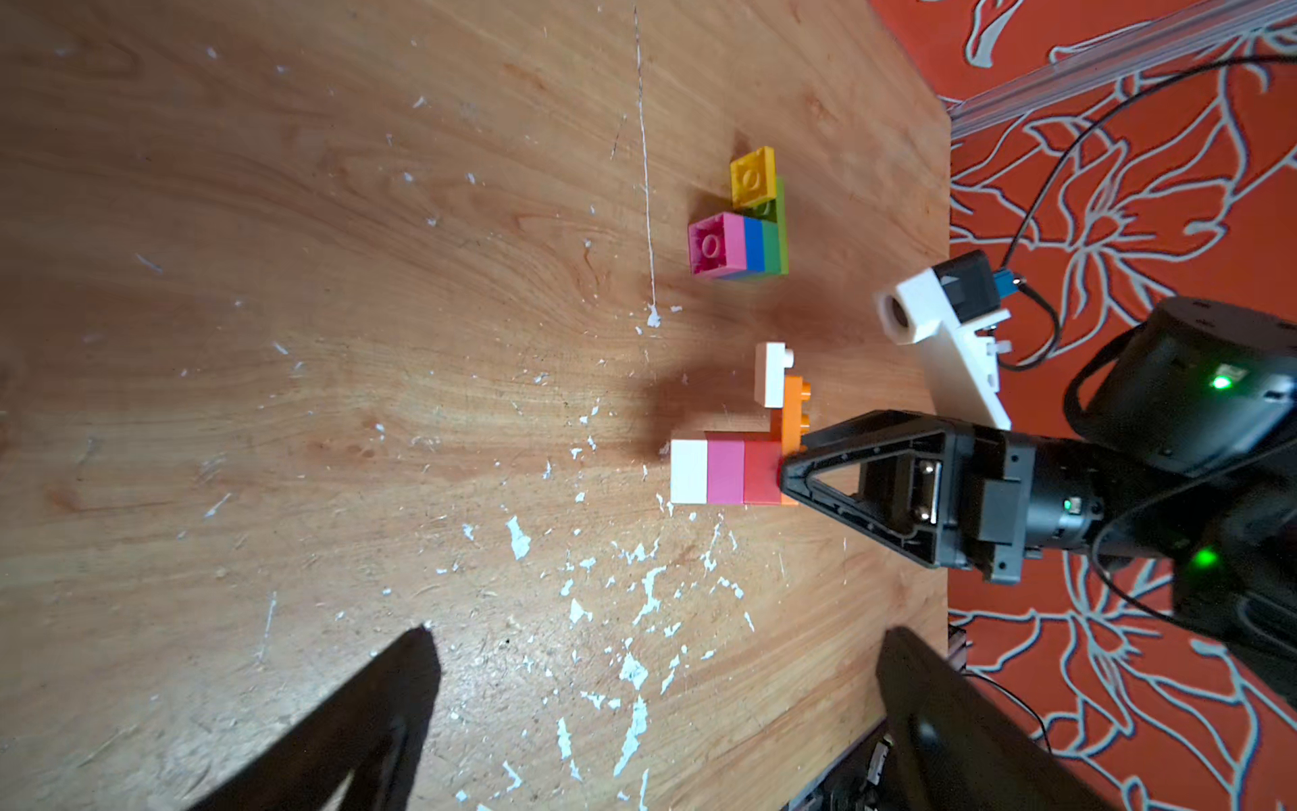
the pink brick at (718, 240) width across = 38 millimeters
